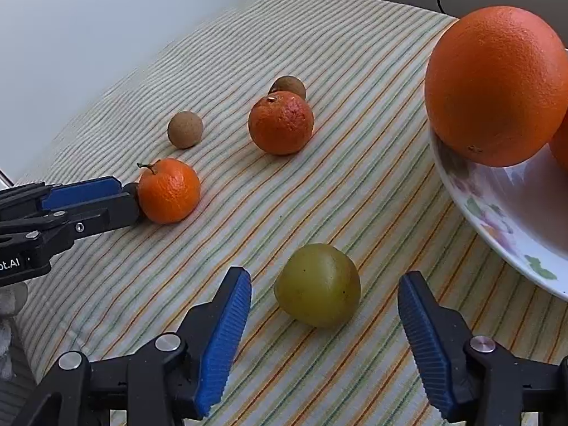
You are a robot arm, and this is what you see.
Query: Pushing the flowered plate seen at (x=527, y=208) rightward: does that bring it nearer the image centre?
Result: no
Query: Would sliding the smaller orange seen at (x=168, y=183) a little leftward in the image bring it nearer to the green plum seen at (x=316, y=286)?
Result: no
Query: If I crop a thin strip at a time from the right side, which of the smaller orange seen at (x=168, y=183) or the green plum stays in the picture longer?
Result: the smaller orange
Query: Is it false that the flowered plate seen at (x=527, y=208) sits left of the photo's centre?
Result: yes
